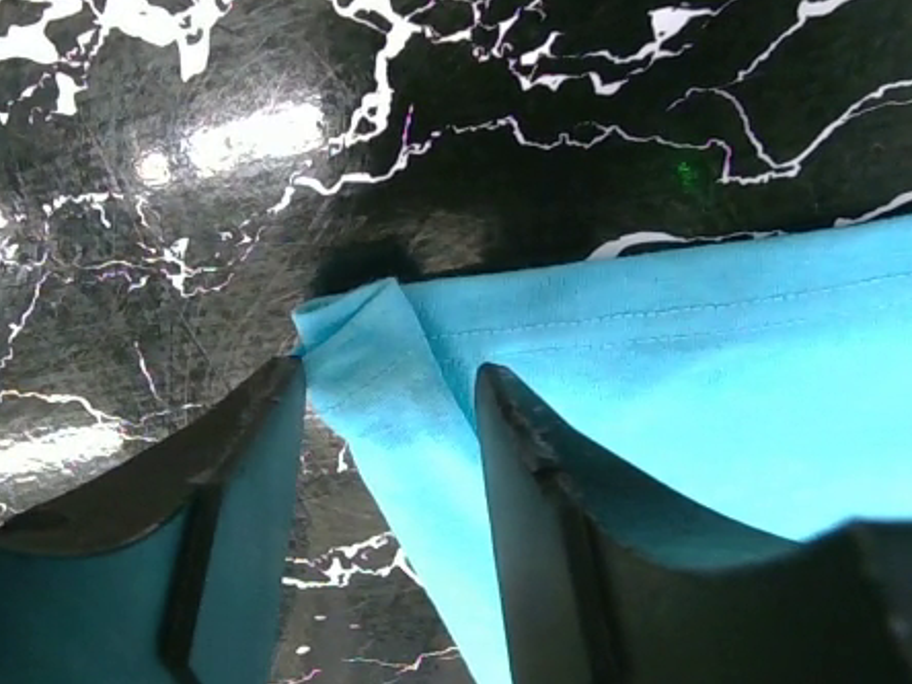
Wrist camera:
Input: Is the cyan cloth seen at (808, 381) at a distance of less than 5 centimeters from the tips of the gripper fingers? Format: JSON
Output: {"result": false}
